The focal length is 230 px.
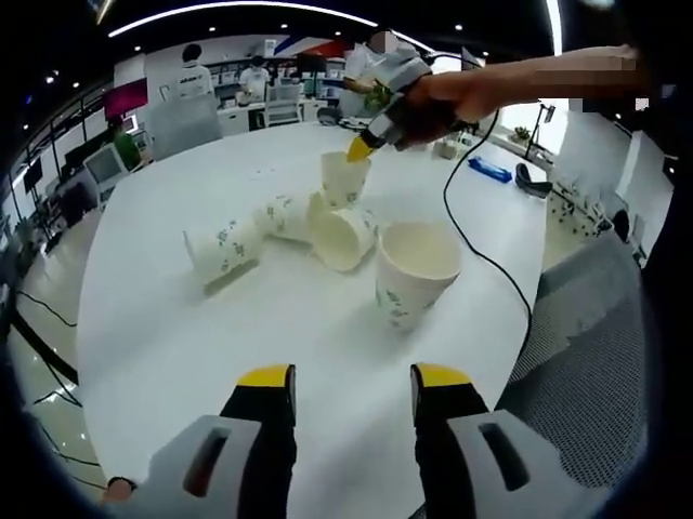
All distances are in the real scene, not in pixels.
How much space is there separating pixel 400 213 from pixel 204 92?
2.297 m

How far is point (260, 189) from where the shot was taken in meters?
0.431

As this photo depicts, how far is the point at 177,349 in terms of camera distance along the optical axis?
0.581 feet

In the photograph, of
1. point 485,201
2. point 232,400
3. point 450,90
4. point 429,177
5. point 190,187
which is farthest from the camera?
point 429,177

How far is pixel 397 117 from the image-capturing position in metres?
0.249

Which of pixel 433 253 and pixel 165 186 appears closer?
pixel 433 253

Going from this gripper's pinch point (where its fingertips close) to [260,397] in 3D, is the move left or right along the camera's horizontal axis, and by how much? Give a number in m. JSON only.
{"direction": "left", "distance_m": 0.032}

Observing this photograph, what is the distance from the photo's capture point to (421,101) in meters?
0.227

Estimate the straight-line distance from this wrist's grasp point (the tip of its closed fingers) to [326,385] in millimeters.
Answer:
86

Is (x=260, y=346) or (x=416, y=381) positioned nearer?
(x=416, y=381)

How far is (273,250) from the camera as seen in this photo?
0.303m

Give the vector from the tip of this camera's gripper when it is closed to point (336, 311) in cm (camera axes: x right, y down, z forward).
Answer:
(-1.4, 0.6, 11.7)

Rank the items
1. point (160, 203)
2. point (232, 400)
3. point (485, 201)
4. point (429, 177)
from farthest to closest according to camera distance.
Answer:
point (429, 177) → point (485, 201) → point (160, 203) → point (232, 400)

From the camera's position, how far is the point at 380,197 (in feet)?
1.456

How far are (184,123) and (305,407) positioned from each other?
1.532 meters

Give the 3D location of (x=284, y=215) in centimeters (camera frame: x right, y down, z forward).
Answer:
(-8.8, -5.7, 28.6)

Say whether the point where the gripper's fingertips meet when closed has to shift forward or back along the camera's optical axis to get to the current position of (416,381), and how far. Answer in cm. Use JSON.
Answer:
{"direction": "back", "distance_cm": 3.5}

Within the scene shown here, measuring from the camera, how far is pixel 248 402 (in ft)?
0.218

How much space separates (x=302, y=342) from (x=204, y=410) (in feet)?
0.407

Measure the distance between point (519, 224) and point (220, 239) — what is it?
600 mm

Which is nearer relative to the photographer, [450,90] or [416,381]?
[416,381]

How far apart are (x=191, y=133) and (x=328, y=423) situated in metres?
1.527

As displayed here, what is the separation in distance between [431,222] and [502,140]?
3.574 meters

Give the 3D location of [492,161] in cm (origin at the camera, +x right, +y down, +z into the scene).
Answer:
(69.8, -49.0, 91.0)

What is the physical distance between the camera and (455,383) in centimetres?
8.1

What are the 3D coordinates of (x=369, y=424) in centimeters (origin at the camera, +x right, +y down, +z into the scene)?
(1.5, 14.0, 15.7)

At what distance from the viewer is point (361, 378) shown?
0.189 m
